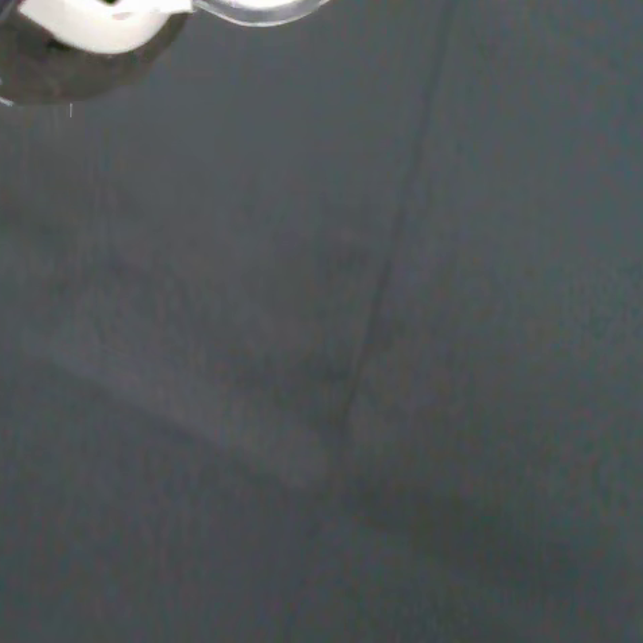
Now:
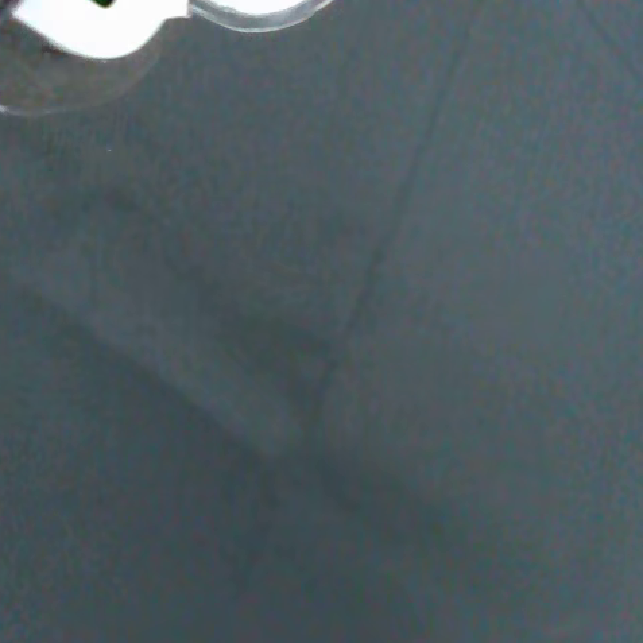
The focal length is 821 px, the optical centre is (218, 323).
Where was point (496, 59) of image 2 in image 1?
[475, 72]
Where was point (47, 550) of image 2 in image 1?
[91, 609]
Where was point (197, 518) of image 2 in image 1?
[236, 559]
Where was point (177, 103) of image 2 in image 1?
[161, 167]
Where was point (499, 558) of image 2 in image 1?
[561, 562]
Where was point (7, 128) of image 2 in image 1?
[2, 217]
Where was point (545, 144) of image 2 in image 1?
[540, 144]
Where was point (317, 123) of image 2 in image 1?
[302, 162]
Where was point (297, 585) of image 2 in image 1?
[349, 614]
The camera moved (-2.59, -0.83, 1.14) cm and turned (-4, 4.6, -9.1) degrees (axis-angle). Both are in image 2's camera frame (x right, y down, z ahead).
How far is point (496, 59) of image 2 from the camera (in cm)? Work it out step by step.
Match in image 1: (475, 72)
Lens distortion: small
Without the rotation = (475, 72) rotated by (4, -4.6, 9.1) degrees = (450, 54)
Disparity in x = 450 - 496 = -46 px
Pixels from centre = 450 - 218 = 232 px
Depth = (focal length * move right - pixels from centre * move ahead) / disparity = (821 * (-2.59) - 232 * 1.14) / (-46) = (-2126.39 - 264.48) / (-46) = -2390.87 / (-46) = 52.0 cm
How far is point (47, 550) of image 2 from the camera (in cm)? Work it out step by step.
Match in image 1: (91, 609)
Lens distortion: small
Without the rotation = (91, 609) rotated by (4, -4.6, 9.1) degrees = (-13, 522)
Disparity in x = -13 - 47 = -60 px
Pixels from centre = -13 - 218 = -231 px
Depth = (focal length * move right - pixels from centre * move ahead) / disparity = (821 * (-2.59) - (-231) * 1.14) / (-60) = (-2126.39 - (-263.34)) / (-60) = -1863.05 / (-60) = 31.1 cm
